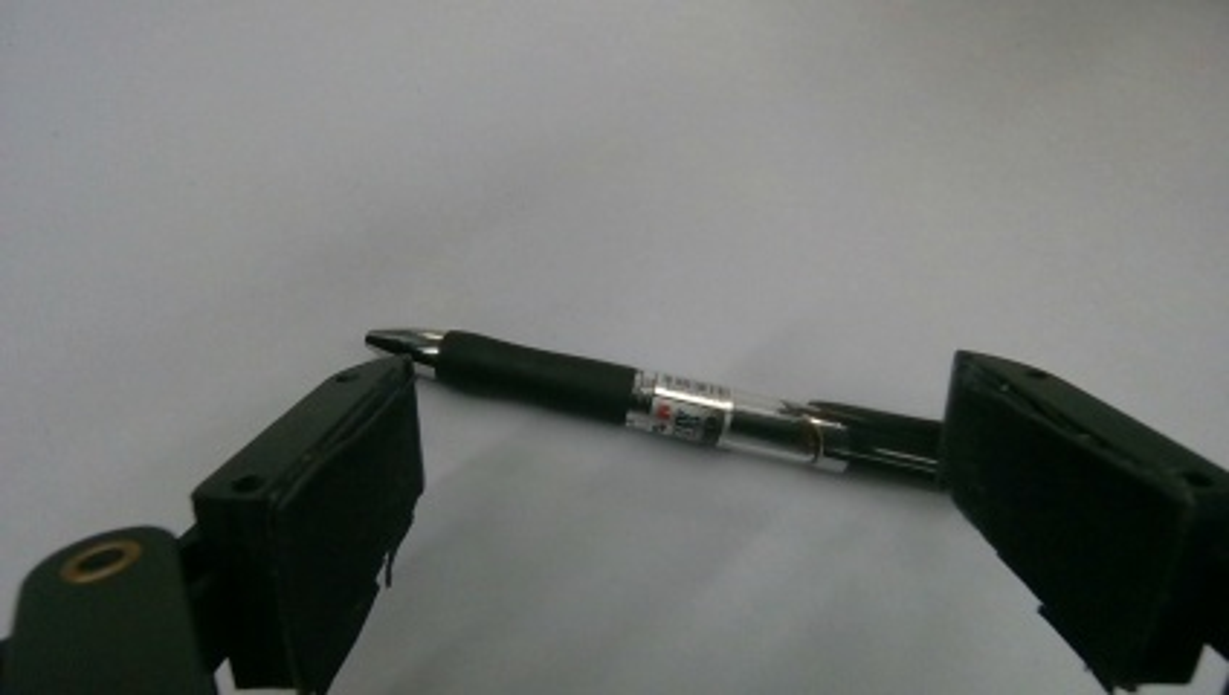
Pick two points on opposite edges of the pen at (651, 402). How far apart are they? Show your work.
Physical span ≈ 1.1 cm
Edges: (647, 429), (657, 372)
Span in the image = √((657 − 647)² + (429 − 372)²) = 58 px
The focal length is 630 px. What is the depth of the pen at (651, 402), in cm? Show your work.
Depth = focal length × physical span ÷ span in the image = 630 × 1.1 ÷ 58 = 11.9 cm
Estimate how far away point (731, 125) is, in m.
0.17
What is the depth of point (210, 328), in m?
0.13
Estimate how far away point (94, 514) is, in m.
0.11
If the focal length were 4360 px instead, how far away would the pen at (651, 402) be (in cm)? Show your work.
Depth = focal length × physical span ÷ span in the image = 4360 × 1.1 ÷ 58 = 82.7 cm
